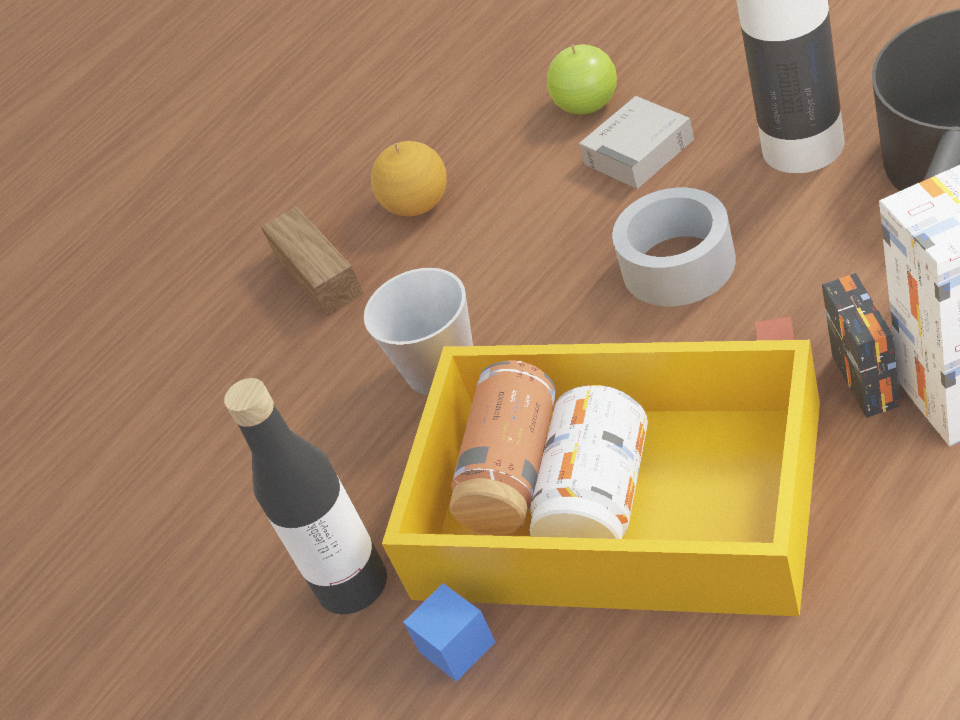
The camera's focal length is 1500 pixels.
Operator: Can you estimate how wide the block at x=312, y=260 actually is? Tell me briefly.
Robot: Just about 0.05 meters.
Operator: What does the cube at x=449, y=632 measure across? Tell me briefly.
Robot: roughly 0.06 meters
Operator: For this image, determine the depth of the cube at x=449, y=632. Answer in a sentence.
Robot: The cube at x=449, y=632 sits about 1.09 meters away.
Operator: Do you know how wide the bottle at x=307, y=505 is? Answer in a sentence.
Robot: I'd estimate 0.06 meters.
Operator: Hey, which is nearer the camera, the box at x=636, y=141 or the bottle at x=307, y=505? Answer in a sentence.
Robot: That's the bottle.
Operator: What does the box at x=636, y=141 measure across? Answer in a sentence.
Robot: I'd estimate 0.09 meters.
